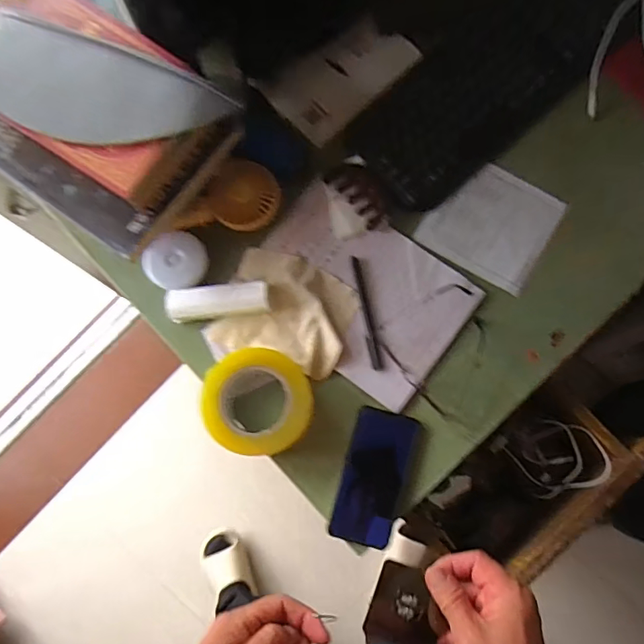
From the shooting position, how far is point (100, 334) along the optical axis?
4.696ft

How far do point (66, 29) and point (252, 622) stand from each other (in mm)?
620

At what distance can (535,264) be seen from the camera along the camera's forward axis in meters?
0.633

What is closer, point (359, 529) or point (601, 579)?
point (359, 529)

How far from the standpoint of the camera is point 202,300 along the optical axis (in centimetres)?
62.5

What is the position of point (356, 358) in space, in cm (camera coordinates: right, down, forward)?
(4.5, 4.8, 61.2)

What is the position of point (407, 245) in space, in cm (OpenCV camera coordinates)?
(11.2, -9.4, 64.7)

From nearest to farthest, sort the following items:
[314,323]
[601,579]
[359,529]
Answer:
[359,529] → [314,323] → [601,579]

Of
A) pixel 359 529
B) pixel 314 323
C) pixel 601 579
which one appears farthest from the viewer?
pixel 601 579

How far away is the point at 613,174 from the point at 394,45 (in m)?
0.335

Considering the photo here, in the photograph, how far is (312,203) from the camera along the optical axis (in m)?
0.662

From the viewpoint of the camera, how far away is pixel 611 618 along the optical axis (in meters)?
1.068

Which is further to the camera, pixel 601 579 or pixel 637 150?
pixel 601 579

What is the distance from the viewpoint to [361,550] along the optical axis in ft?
1.836

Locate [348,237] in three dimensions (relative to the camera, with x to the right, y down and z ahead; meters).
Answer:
(0.036, -0.103, 0.649)

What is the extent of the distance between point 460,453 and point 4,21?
2.258ft

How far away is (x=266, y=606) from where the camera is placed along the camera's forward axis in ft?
1.227

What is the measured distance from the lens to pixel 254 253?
65.8cm

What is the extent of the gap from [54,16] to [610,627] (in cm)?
150.9

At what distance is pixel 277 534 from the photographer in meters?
1.306

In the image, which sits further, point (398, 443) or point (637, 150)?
point (637, 150)

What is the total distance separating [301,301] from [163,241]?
187 millimetres

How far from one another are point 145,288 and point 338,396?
279 mm
